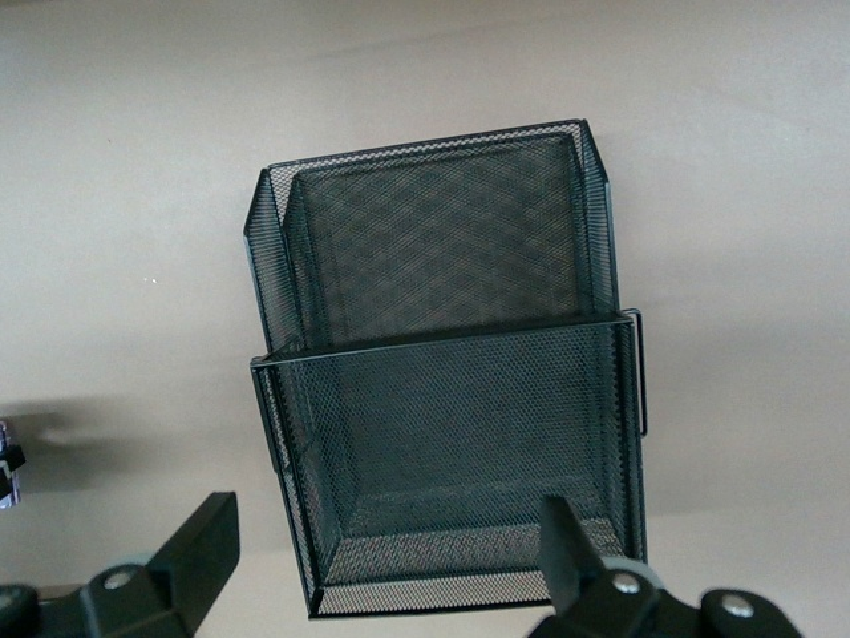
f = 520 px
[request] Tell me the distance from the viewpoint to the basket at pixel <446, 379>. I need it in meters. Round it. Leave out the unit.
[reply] 0.48
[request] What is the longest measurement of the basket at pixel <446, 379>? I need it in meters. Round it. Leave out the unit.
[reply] 0.37
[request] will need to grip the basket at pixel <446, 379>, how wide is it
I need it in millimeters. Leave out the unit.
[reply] 261
